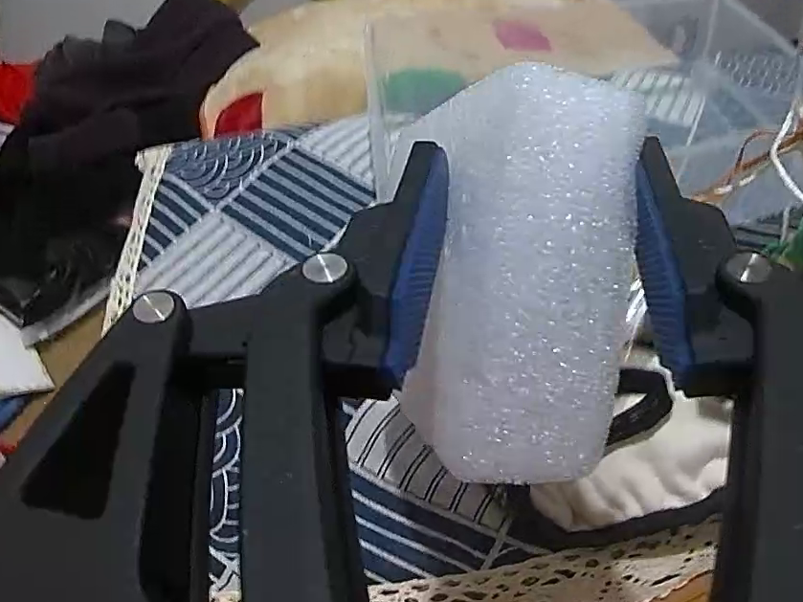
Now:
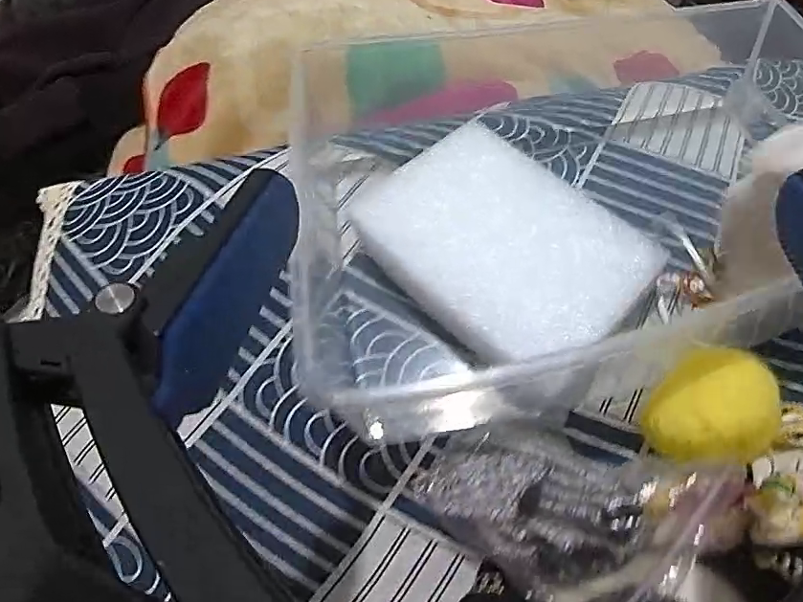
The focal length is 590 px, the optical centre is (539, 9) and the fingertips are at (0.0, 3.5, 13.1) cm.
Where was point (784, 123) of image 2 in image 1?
[739, 93]
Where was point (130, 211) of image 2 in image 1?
[225, 155]
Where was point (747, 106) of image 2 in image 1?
[708, 81]
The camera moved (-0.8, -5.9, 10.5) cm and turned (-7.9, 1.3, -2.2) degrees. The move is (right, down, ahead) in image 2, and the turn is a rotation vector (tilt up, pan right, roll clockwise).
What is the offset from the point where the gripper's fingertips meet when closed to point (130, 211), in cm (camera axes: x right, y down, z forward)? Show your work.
Same point in image 1: (225, 155)
Lens distortion: too large to triangulate
Depth by eye ≈ 22.2 cm
Right of the camera ≈ -19.7 cm
Down from the camera ≈ 9.8 cm
Offset = (right, down, depth) - fingertips = (-19.7, 9.8, 22.2) - (0.0, 3.5, 13.1) = (-19.7, 6.3, 9.1) cm
Would the fingertips close on that exact spot? no
